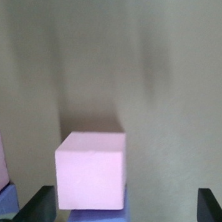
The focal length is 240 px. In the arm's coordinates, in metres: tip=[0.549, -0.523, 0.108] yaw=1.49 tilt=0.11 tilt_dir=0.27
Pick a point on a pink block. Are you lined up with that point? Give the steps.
Pink block: at (90, 171)
Spot straight below the gripper: (129, 144)
Gap right in the picture ≈ -0.033 m
Gap up in the picture ≈ 0.001 m
Picture right, in the arm's axes = (cos(yaw), sin(yaw)) = (cos(1.49), sin(1.49)) = (0.081, 0.997)
Picture up, in the arm's axes = (-sin(yaw), cos(yaw)) = (-0.997, 0.081)
Move = gap right × picture right + gap up × picture up = -0.033 × (0.081, 0.997) + 0.001 × (-0.997, 0.081) = (-0.004, -0.033) m
New position = tip + move = (0.549, -0.523) + (-0.004, -0.033) = (0.545, -0.556) m
Distance to move = √((-0.004)² + (-0.033)²) = 0.033 m
Lined up (within 0.02 m)? 0.033 ≥ 0.02, so no
